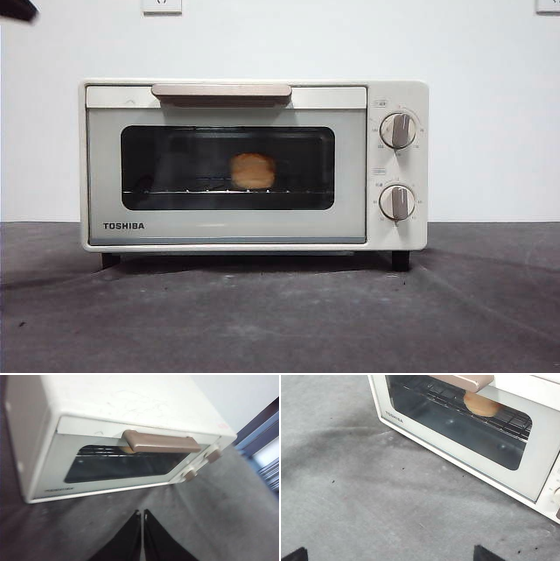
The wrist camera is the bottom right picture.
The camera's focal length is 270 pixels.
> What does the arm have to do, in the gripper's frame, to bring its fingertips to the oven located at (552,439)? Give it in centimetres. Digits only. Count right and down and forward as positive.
15.6, -2.5, 15.6
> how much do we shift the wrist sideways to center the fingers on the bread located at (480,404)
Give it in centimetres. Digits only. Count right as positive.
11.6
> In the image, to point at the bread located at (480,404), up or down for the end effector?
up
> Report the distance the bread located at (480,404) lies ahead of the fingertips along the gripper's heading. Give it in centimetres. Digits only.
25.8
